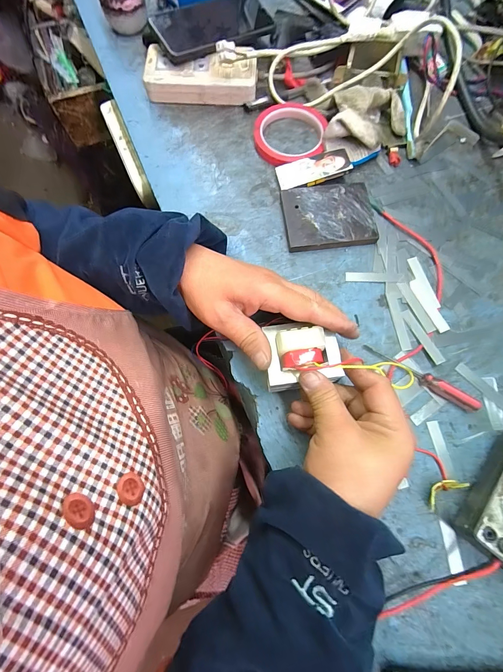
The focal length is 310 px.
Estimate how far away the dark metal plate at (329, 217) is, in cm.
36.9
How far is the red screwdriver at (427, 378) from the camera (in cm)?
31.2
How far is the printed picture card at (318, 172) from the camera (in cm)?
37.8
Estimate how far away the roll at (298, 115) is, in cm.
40.0
